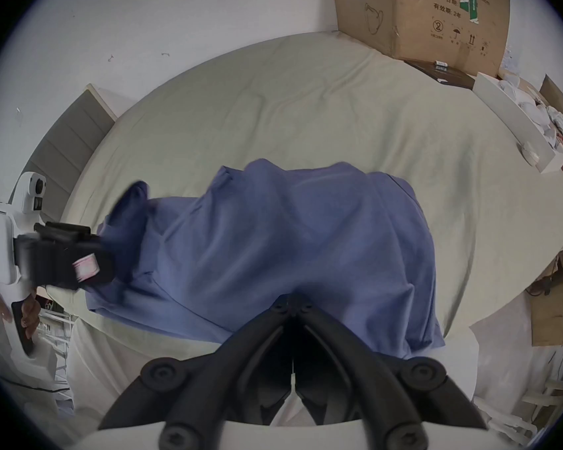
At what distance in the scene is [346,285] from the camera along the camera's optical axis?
104mm

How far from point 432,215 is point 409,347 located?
4.90 inches

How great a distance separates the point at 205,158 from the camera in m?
0.26

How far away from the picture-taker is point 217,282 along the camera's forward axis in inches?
5.22

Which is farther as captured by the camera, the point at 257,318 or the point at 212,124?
the point at 212,124

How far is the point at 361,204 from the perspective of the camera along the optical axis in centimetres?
12.5

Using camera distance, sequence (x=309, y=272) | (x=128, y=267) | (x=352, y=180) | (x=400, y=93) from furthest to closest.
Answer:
(x=400, y=93)
(x=128, y=267)
(x=352, y=180)
(x=309, y=272)

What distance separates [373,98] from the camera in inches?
9.41

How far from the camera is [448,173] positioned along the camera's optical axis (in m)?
0.16

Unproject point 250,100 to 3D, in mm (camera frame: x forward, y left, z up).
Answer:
(306, 62, 237)

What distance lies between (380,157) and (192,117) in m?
0.38

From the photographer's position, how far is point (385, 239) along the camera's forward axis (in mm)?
112

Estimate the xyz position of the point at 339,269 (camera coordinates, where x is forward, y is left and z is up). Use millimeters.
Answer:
(109, -35, -28)

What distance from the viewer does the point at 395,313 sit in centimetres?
9.4

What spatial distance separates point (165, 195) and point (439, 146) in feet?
1.29

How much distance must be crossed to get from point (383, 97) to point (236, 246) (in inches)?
12.74

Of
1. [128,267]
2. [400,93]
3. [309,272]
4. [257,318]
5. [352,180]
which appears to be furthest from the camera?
[400,93]

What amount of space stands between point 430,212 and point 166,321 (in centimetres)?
27.8

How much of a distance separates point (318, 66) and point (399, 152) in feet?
1.08

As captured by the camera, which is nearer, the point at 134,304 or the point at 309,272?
the point at 309,272

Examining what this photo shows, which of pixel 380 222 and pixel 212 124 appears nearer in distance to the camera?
pixel 380 222

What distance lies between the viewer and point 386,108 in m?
0.22

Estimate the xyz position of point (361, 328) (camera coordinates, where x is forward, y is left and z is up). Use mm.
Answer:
(99, -49, -65)
